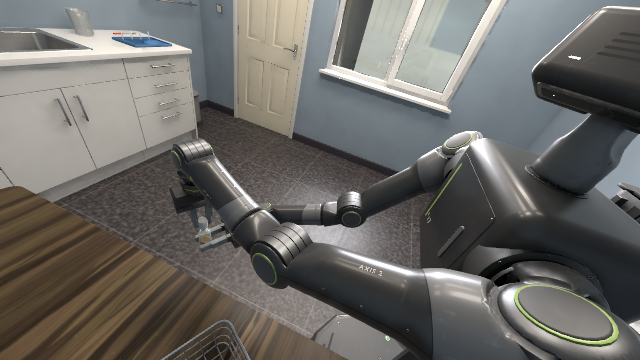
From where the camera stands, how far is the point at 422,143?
2.464m

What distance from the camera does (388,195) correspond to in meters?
0.632

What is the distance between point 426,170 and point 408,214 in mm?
1834

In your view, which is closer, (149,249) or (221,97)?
(149,249)

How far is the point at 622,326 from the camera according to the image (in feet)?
0.594

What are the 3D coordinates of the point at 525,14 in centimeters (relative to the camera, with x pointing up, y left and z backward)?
(127.1, -157.8, -172.1)

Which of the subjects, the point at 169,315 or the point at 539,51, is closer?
the point at 169,315

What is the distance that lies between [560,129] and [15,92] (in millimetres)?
3636

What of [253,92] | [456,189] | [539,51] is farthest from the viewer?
[253,92]

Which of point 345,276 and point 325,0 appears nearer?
point 345,276

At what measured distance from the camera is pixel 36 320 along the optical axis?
488 mm

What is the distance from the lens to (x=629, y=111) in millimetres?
230

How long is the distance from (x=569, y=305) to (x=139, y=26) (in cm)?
305.8

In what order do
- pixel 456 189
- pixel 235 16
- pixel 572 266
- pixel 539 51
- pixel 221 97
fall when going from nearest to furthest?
pixel 572 266
pixel 456 189
pixel 539 51
pixel 235 16
pixel 221 97

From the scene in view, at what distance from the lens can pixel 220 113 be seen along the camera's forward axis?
3.128 m

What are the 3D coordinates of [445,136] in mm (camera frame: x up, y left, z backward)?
(456, -1315, -2349)

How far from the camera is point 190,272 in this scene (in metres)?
1.364

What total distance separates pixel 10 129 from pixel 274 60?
82.02 inches

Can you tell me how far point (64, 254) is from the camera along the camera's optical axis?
603 millimetres

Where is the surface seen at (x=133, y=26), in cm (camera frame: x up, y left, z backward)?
(138.4, 168.2, -202.2)

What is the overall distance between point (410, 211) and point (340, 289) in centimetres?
222.0

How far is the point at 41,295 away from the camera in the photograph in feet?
1.720

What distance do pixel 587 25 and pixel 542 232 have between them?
25.4cm
